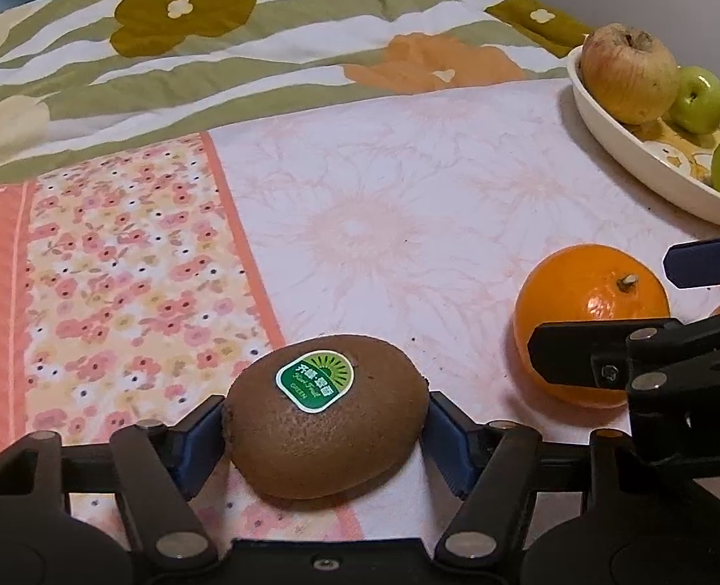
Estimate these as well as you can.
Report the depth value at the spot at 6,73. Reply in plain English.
The distance from the camera to the spot at 6,73 is 62.3 centimeters.
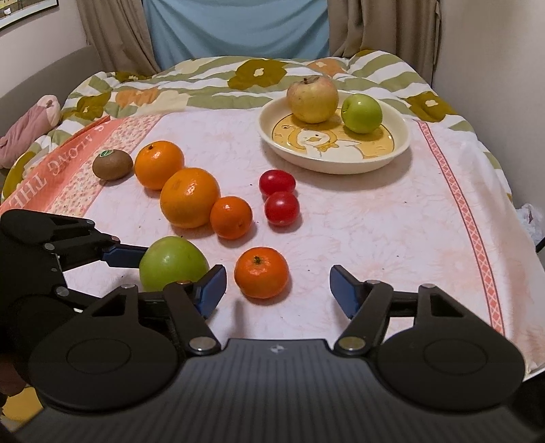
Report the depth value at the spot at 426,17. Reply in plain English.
The distance from the camera to the spot at 426,17 is 87.4 centimeters.
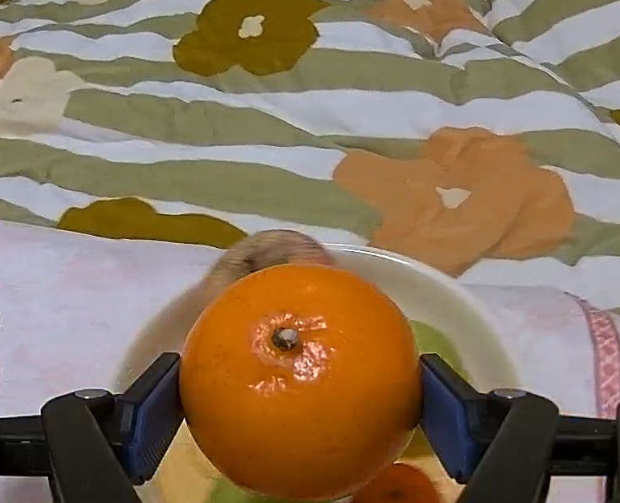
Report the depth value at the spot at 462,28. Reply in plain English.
The distance from the camera to the spot at 462,28 is 98.1 centimeters.
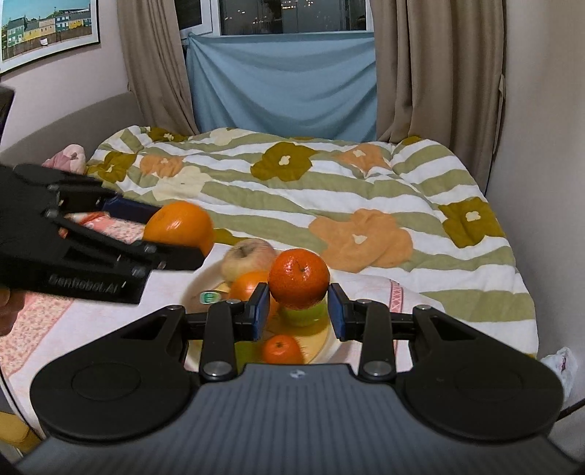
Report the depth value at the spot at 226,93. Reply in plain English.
The distance from the camera to the spot at 226,93 is 148.7 centimeters.
